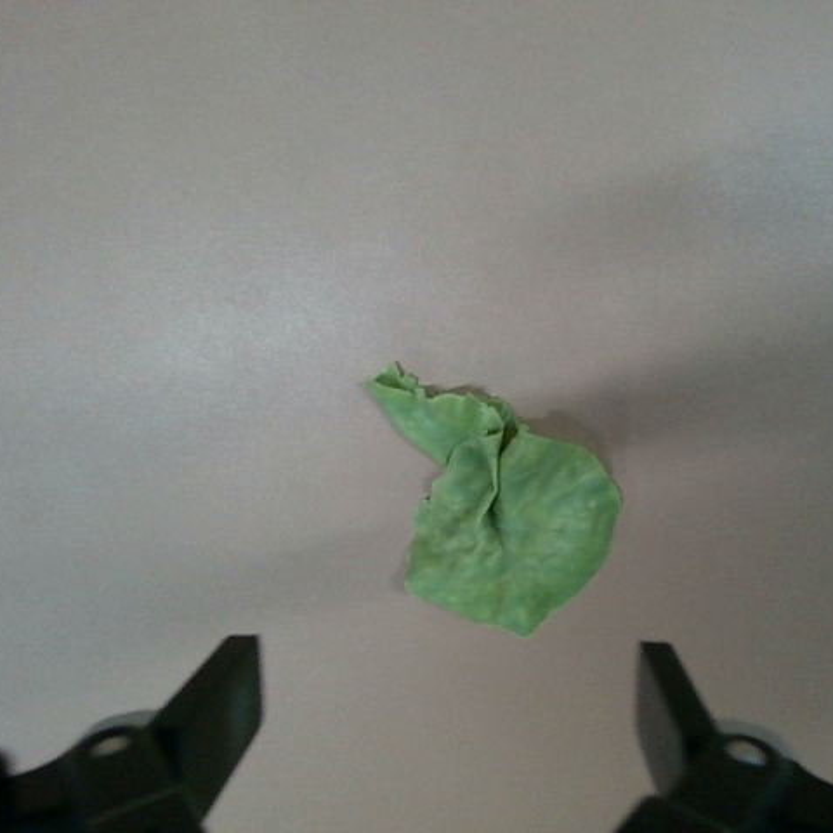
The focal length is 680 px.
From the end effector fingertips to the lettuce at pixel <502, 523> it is 154 millimeters.
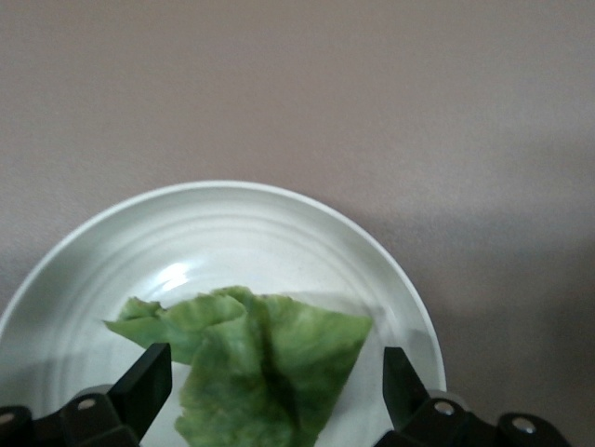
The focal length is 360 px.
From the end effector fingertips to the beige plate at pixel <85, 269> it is 96 millimeters.
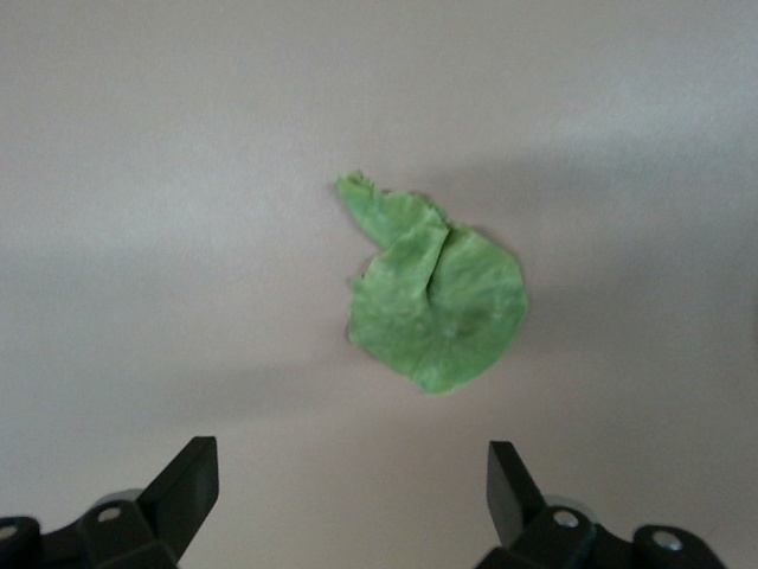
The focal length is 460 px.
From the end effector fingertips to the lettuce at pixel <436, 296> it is 137 millimeters.
